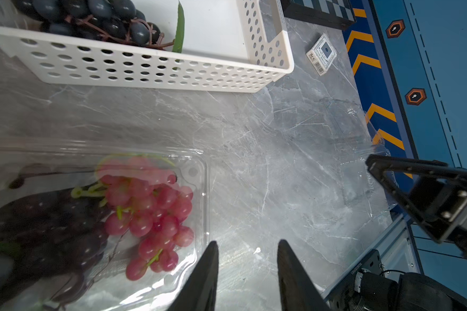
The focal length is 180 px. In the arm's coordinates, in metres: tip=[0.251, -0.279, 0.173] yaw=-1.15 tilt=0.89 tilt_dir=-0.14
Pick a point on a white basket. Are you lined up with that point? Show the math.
White basket: pixel (64, 60)
Where the gripper would land if lowered straight down: (190, 225)
Offset right in the image ≈ -0.117 m
Offset up in the image ≈ 0.131 m
Image right, in the arm's axes = (cos(yaw), sin(yaw)) = (cos(-1.15), sin(-1.15)) = (0.408, -0.913)
Image up, in the arm's axes = (-sin(yaw), cos(yaw)) = (0.913, 0.408)
Move = offset right × image right + offset up × image up = -0.117 × (0.408, -0.913) + 0.131 × (0.913, 0.408) = (0.072, 0.160) m
Goal = tip + move = (0.251, -0.279) + (0.072, 0.160) = (0.323, -0.119) m
Distance to move = √(0.072² + 0.160²) = 0.175 m
Lined up (within 0.02 m)? 0.175 ≥ 0.02, so no
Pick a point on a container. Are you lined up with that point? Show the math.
Container: pixel (41, 165)
Where the gripper would land if lowered straight down: (190, 225)
Offset right in the image ≈ -0.128 m
Offset up in the image ≈ 0.053 m
Image right, in the arm's axes = (cos(yaw), sin(yaw)) = (cos(-1.15), sin(-1.15)) = (0.408, -0.913)
Image up, in the arm's axes = (-sin(yaw), cos(yaw)) = (0.913, 0.408)
Move = offset right × image right + offset up × image up = -0.128 × (0.408, -0.913) + 0.053 × (0.913, 0.408) = (-0.004, 0.138) m
Goal = tip + move = (0.251, -0.279) + (-0.004, 0.138) = (0.247, -0.141) m
Distance to move = √((-0.004)² + 0.138²) = 0.138 m
Lined up (within 0.02 m)? 0.138 ≥ 0.02, so no
